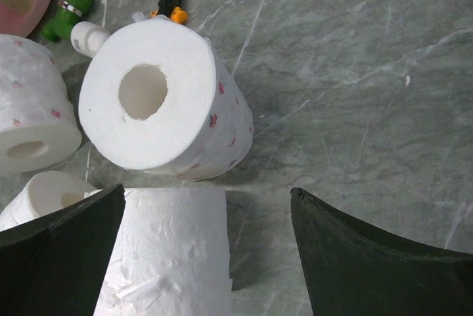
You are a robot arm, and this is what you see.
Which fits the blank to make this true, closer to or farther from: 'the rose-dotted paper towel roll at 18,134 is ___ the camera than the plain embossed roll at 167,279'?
farther from
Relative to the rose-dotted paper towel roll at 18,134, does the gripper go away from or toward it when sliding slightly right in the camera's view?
away from
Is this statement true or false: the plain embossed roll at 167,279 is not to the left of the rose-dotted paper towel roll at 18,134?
true
